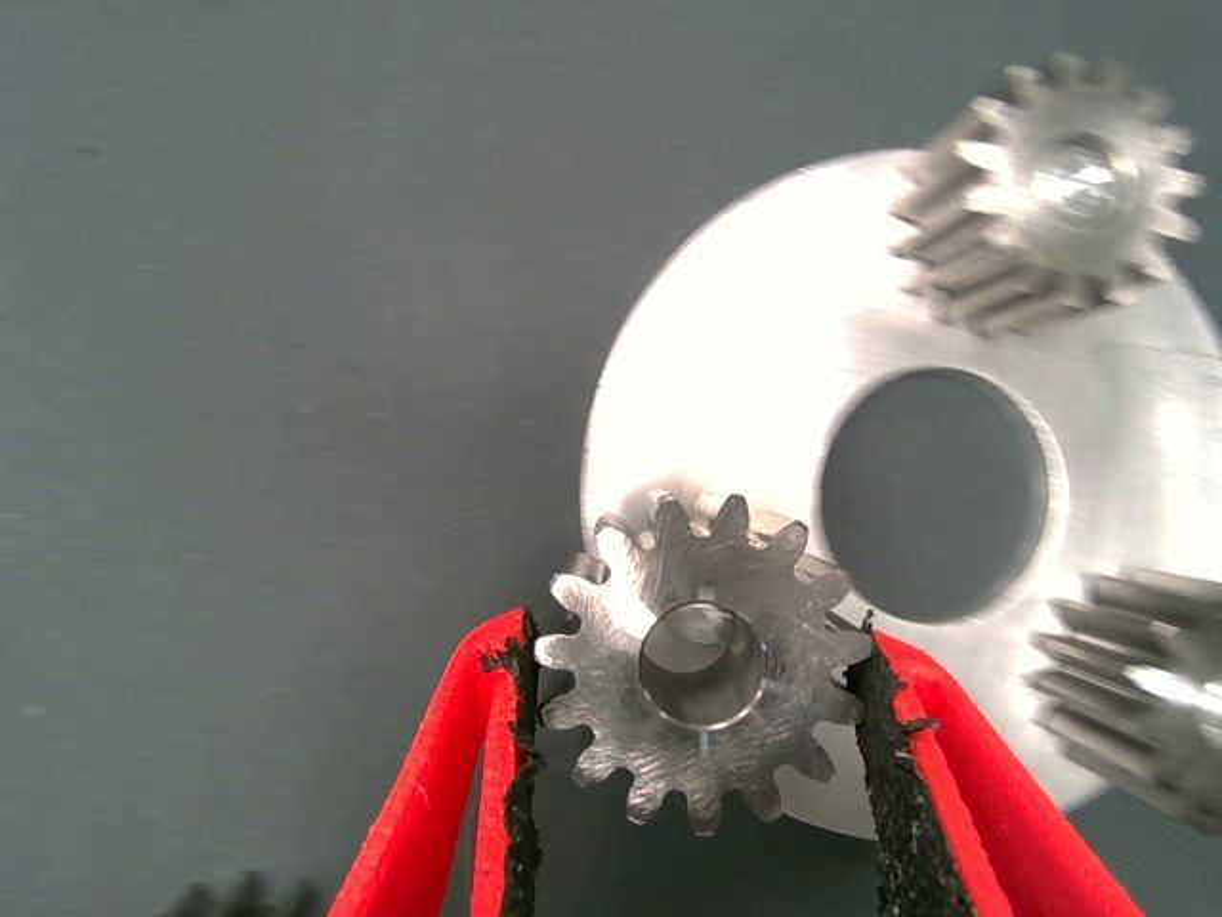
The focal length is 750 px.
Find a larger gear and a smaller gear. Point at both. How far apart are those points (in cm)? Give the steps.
Larger gear: at (707, 658), depth ≈ 9.3 cm
Smaller gear: at (1041, 209), depth ≈ 12.3 cm
Gap across the image ≈ 8.9 cm
Depth gap = 12.3 − 9.3 = 3.0 cm
Straight-line distance = √(gap across the image² + depth gap²) = √(8.9² + 3.0²) = 9.4 cm
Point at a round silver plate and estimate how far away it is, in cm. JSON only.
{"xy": [778, 316], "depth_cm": 14.6}
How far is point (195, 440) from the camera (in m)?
0.143
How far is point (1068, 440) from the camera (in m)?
0.152
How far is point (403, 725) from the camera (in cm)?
14.6
